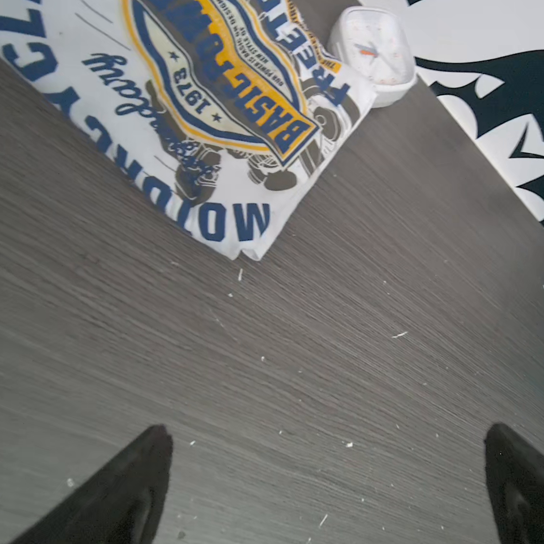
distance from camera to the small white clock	36.2cm
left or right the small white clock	right
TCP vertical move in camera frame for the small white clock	up
